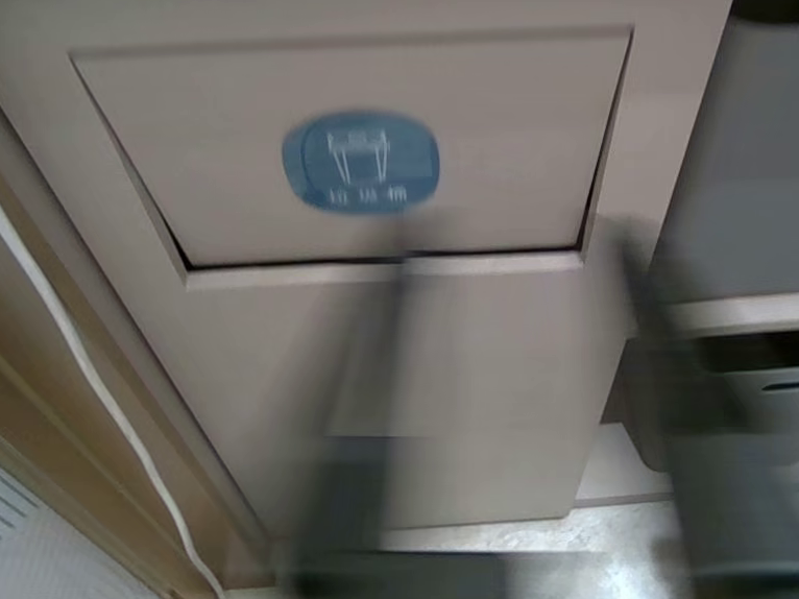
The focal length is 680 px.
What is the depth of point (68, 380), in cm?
49.8
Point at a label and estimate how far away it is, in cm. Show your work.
Pixel: (361, 153)
Opposite edges: (283, 162), (438, 162)
Size in pixels = 438 − 283 = 155 px
Actual size ≈ 9.8 cm
Depth = focal length × actual size ÷ size in pixels = 680 × 9.8 ÷ 155 = 43.0 cm
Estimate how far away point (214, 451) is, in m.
0.707
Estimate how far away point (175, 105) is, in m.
0.381
